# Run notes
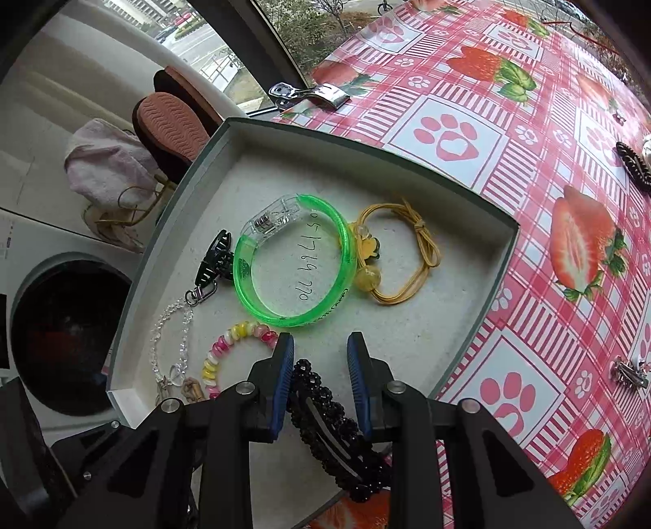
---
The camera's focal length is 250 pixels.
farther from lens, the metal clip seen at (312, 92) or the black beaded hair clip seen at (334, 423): The metal clip.
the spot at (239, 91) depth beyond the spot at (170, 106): 161.5 centimetres.
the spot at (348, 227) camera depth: 12.7 centimetres.
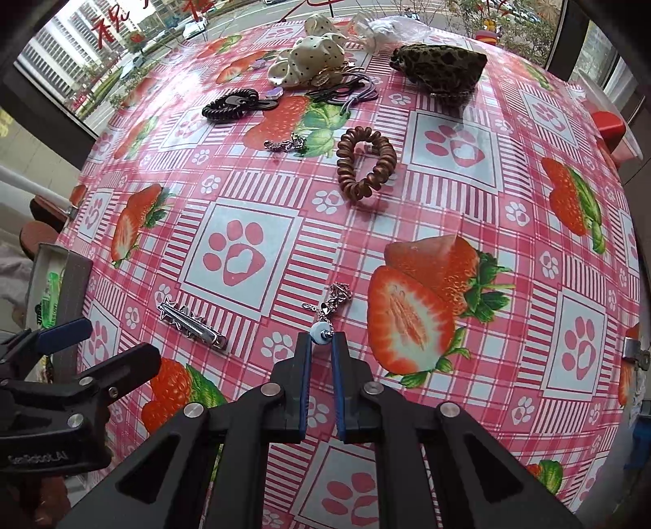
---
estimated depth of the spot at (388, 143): 14.8 centimetres.
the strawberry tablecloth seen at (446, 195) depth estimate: 13.9 centimetres.
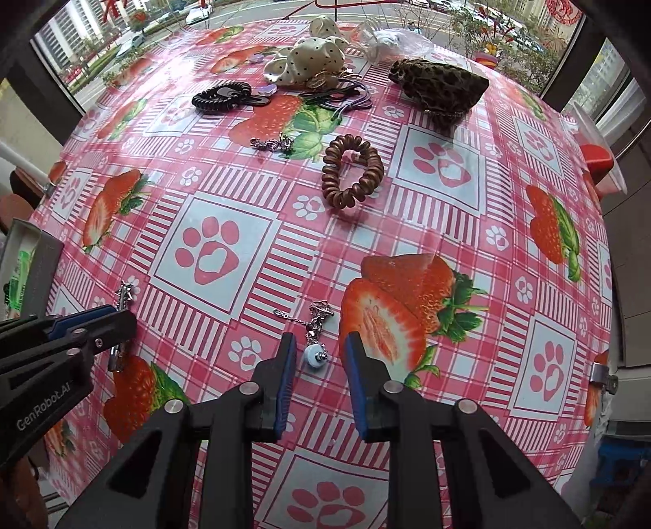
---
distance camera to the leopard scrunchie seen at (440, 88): 12.5 centimetres.
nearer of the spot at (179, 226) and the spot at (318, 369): The spot at (318, 369).
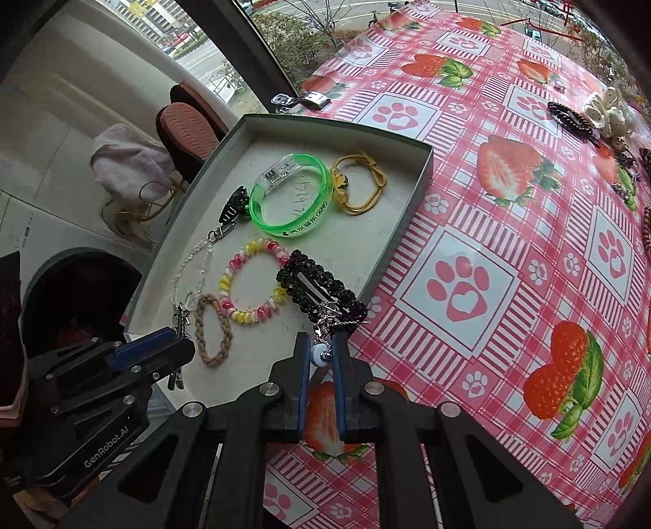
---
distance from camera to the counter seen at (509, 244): 14.5 centimetres.
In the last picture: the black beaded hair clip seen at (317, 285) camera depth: 15.5 centimetres.
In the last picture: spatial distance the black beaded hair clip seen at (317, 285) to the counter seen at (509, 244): 14.5 centimetres.
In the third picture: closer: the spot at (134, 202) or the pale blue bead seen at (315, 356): The pale blue bead seen at (315, 356).
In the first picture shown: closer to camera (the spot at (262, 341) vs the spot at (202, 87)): The spot at (262, 341).
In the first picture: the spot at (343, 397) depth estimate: 13.0 centimetres.
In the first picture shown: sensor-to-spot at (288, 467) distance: 13.1 centimetres.
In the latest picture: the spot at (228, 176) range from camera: 25.9 centimetres.
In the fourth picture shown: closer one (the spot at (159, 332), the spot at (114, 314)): The spot at (159, 332).
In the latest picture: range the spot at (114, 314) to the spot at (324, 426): 72.5 centimetres.
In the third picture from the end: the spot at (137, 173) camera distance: 21.0 centimetres.
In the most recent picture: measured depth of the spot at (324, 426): 16.5 centimetres.
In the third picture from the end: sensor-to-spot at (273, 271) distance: 14.8 centimetres.
